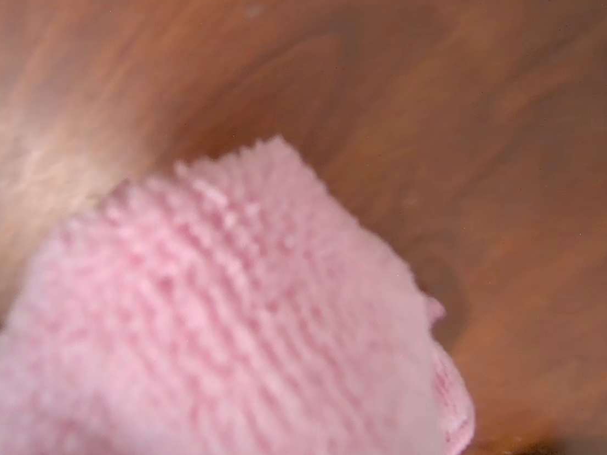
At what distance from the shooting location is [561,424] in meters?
0.170

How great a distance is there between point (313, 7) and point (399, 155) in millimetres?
39

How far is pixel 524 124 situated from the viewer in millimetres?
100

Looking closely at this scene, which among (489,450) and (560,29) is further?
(489,450)

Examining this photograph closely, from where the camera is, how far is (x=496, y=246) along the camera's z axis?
0.116 metres

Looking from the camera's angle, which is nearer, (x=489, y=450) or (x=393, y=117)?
(x=393, y=117)

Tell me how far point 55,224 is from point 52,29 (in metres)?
0.042

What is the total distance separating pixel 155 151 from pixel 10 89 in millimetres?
31

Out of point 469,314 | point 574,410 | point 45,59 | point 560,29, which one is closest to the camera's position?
point 45,59

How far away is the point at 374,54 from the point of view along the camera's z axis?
0.276ft

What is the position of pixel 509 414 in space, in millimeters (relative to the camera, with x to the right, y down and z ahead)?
(82, 71, 159)

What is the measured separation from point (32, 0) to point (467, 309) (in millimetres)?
137

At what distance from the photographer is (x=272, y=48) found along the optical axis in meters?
0.079

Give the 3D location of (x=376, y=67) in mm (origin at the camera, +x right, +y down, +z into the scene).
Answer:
(16, -34, 85)

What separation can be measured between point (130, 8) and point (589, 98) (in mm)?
110

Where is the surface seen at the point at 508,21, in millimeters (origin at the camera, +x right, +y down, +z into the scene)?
(45, -43, 87)

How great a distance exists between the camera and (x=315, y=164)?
9.3cm

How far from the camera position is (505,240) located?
116 mm

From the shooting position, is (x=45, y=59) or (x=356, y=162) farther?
(x=356, y=162)

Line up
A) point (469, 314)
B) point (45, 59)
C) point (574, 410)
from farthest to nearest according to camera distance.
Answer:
1. point (574, 410)
2. point (469, 314)
3. point (45, 59)

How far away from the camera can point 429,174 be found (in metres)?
0.100

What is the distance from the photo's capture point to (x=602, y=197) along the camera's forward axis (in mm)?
116
